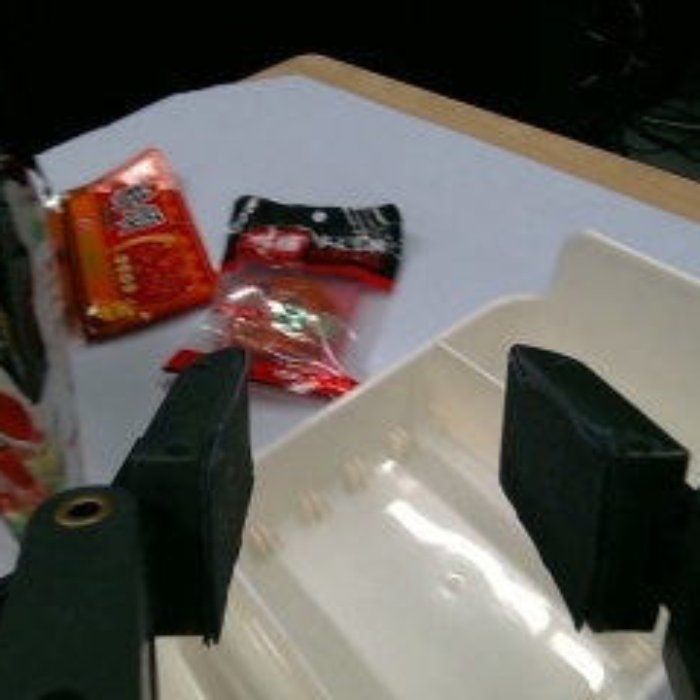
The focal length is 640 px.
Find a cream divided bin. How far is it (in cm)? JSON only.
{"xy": [398, 605], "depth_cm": 24.7}
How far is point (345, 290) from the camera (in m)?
0.377
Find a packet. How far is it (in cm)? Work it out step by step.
Location: (135, 255)
Opposite edges: (73, 271), (190, 220)
Size in pixels = sqrt((190 - 73)^2 + (271 - 220)^2) = 128 px
True size: about 9.0 cm
Distance from the camera = focal length * true size / size in pixels = 640 * 9.0 / 128 = 45.0 cm
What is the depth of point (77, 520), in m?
0.065
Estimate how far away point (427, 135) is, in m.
0.521
